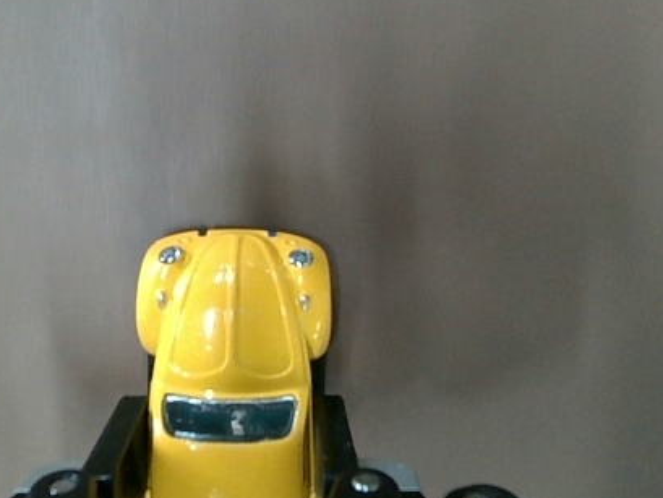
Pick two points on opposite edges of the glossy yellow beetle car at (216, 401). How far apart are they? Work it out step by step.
Physical size ≈ 3.6 cm
Opposite edges: (149, 401), (310, 401)
Apparent size = 310 - 149 = 161 px
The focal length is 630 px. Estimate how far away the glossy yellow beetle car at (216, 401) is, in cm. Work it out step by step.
Depth = focal length × physical size / apparent size = 630 × 3.6 / 161 = 14.1 cm
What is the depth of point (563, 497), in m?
0.17
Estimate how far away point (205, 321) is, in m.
0.14
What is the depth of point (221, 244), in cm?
15.0
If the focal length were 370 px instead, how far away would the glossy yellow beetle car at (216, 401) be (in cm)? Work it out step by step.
Depth = focal length × physical size / apparent size = 370 × 3.6 / 161 = 8.3 cm
